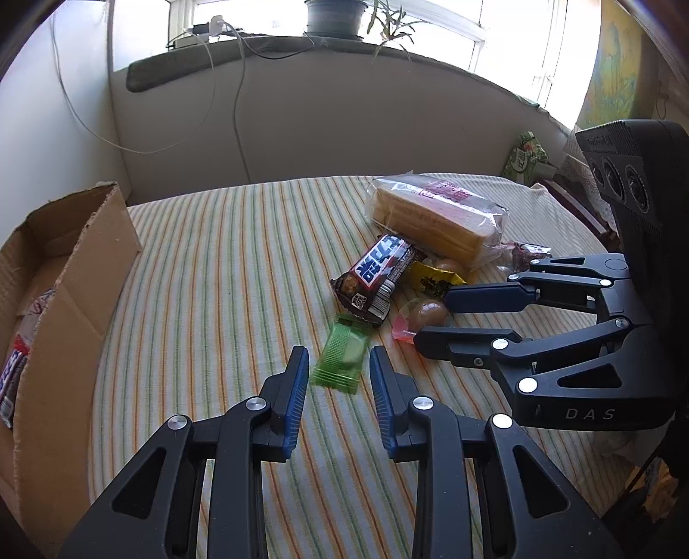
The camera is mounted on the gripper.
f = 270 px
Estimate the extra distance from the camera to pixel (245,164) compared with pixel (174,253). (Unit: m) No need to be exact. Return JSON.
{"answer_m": 0.36}
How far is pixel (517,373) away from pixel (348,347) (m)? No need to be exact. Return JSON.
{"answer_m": 0.09}
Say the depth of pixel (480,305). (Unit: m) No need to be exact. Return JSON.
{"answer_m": 0.15}
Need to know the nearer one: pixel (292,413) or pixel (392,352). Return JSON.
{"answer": "pixel (292,413)"}
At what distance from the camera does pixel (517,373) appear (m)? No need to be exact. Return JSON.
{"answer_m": 0.08}
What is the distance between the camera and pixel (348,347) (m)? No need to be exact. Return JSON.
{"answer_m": 0.14}
